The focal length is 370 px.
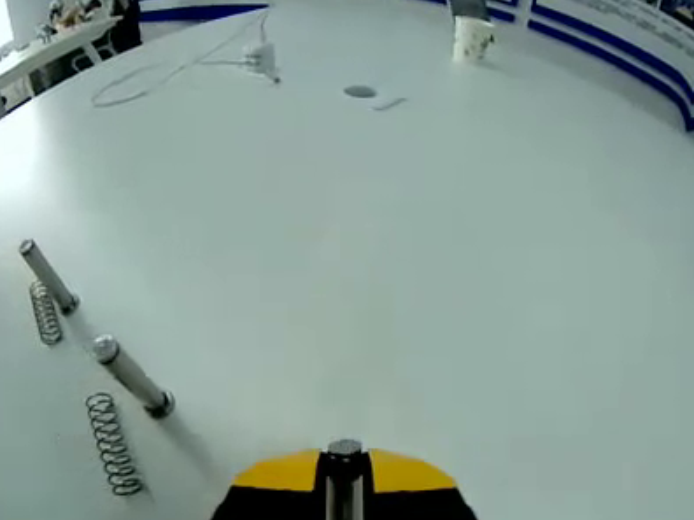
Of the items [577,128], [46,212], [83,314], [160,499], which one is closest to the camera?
[160,499]

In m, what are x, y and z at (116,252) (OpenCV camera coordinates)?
(-0.165, -0.007, 0.228)

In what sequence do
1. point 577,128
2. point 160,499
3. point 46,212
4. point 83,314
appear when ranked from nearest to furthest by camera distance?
point 160,499 → point 83,314 → point 46,212 → point 577,128

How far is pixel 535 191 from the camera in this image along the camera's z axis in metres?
0.297

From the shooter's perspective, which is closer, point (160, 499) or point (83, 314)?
point (160, 499)

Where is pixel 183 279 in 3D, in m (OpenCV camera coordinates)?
(-0.102, 0.011, 0.214)

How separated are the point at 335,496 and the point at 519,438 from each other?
103 mm

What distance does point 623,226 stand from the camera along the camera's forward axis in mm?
277

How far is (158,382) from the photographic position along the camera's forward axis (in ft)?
0.547

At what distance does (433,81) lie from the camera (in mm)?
473

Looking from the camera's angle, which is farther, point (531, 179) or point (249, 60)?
point (249, 60)

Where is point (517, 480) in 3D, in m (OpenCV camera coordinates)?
(0.081, 0.104, 0.138)

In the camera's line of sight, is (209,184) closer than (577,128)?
Yes

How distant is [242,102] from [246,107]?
0.064ft

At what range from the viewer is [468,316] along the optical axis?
8.03 inches

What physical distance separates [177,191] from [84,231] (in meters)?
0.086

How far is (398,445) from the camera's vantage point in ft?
0.500

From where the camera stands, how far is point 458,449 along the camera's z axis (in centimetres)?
15.1

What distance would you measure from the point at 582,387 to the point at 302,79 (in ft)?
1.517

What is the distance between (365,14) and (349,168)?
812 mm

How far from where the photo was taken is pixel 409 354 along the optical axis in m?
0.186

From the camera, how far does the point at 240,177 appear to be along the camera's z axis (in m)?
0.288

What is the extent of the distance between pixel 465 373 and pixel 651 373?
141 mm
